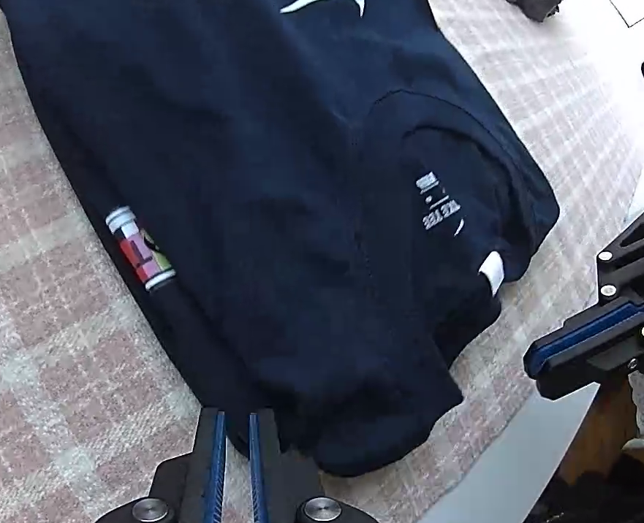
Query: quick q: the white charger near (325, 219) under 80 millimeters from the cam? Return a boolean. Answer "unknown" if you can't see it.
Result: unknown
Query: The spot at (263, 90) — depth in mm?
Result: 176 millimeters
Query: Find a navy T-shirt and give the pixel. Answer "unknown" if you can't see it.
Result: (249, 136)
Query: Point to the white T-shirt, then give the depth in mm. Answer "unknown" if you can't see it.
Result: unknown
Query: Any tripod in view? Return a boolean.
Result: false
